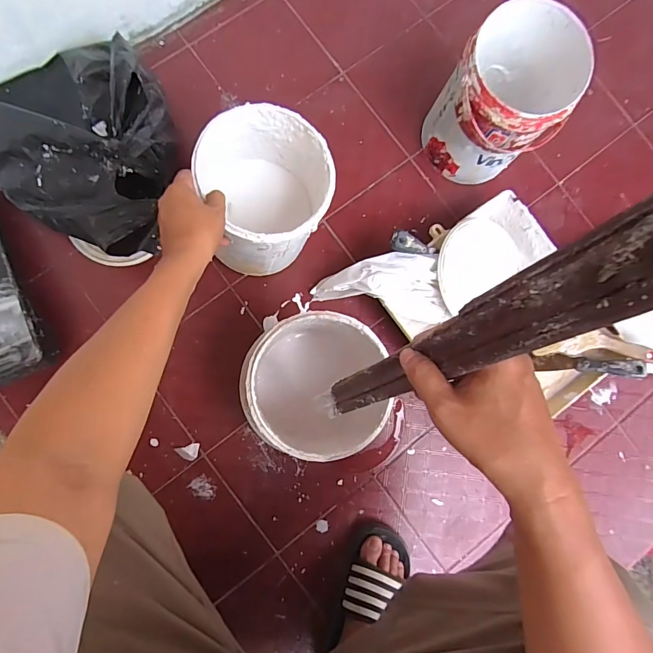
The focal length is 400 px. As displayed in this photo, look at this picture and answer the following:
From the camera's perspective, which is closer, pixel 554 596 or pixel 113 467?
pixel 554 596

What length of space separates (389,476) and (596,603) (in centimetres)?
44.9

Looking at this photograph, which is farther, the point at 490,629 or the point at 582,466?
the point at 582,466

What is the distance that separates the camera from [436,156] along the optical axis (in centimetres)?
74.6

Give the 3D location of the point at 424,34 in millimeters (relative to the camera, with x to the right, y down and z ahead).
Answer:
(181, -551, 795)

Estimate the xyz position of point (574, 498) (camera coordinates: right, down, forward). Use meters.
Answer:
(0.154, 0.108, 0.254)

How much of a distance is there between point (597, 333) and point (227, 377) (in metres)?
0.617

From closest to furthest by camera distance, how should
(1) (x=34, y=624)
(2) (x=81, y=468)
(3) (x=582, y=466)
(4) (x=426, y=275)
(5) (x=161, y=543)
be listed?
(1) (x=34, y=624) < (2) (x=81, y=468) < (5) (x=161, y=543) < (4) (x=426, y=275) < (3) (x=582, y=466)

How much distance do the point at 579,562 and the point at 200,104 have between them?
2.674ft

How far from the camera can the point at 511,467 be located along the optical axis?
0.834 feet

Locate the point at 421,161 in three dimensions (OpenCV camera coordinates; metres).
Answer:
(0.171, -0.303, 0.761)

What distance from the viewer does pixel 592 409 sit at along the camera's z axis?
0.731 metres

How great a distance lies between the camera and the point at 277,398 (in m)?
0.636

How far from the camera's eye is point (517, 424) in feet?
0.847

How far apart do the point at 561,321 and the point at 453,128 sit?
57.0 centimetres

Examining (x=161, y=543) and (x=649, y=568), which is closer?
(x=161, y=543)

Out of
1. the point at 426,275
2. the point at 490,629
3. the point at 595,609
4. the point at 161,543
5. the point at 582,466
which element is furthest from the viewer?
the point at 582,466

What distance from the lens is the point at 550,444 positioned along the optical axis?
0.266m

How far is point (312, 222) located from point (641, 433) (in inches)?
27.78

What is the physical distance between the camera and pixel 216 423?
649 mm

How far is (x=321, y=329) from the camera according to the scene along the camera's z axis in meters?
0.636

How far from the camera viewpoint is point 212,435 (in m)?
0.646

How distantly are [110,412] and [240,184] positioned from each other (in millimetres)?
436
